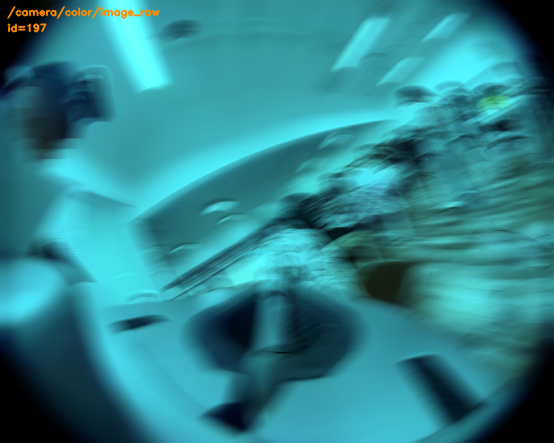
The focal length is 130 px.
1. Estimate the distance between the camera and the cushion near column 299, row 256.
about 0.12 m
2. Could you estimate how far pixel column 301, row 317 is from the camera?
about 0.08 m
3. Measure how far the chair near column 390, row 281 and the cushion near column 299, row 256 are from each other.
about 0.77 m
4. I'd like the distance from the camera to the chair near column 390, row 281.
about 0.53 m
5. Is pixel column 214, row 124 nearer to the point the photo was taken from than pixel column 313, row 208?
no
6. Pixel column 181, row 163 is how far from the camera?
about 1.78 m
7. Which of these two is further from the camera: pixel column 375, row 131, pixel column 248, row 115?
pixel column 375, row 131
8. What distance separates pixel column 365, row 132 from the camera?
about 4.11 m
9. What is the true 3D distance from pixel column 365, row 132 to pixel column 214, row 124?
about 5.37 m
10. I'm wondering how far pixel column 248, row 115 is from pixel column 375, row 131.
about 4.75 m
